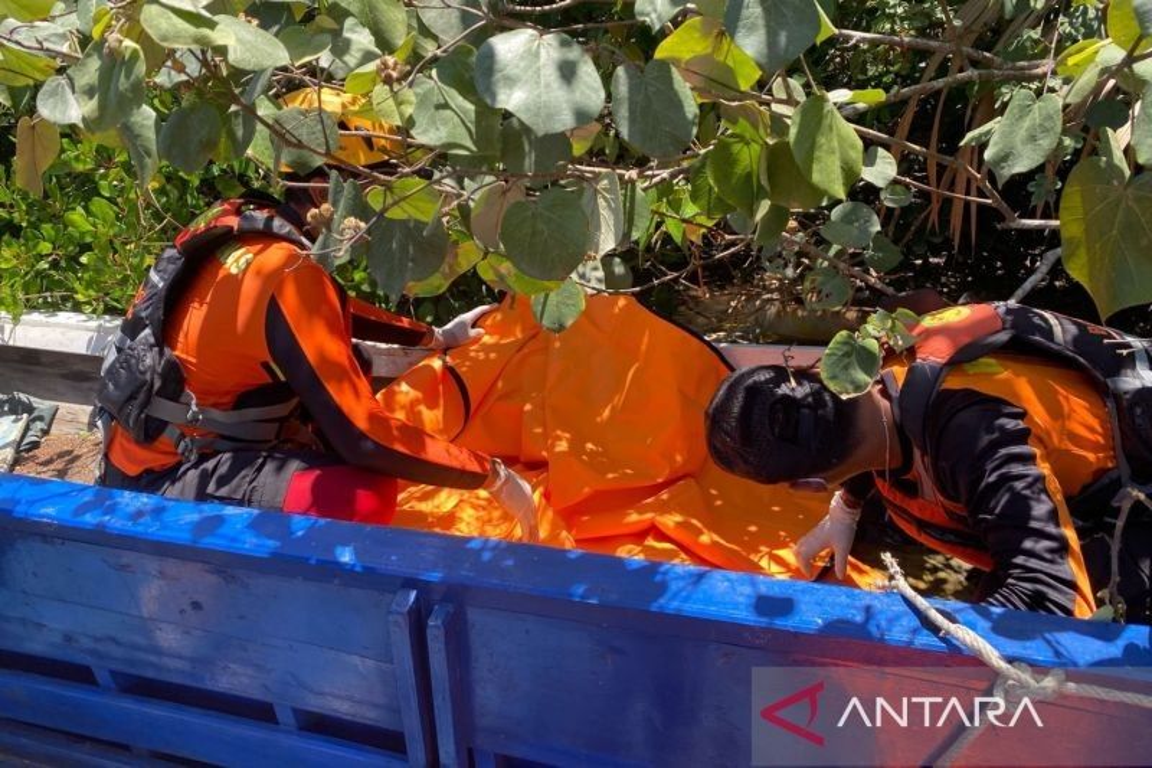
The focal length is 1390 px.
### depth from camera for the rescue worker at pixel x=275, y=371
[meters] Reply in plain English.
Along the camera's viewing axis, the rescue worker at pixel x=275, y=371 is 2.281 m out.

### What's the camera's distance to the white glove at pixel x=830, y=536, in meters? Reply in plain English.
The camera sees the white glove at pixel x=830, y=536 at a depth of 2.311 m.

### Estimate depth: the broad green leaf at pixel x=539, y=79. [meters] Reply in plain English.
The distance from the camera to the broad green leaf at pixel x=539, y=79 is 1.359 m.

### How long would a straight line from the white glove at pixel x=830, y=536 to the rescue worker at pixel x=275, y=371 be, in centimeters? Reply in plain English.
The white glove at pixel x=830, y=536 and the rescue worker at pixel x=275, y=371 are 95.6 cm apart.

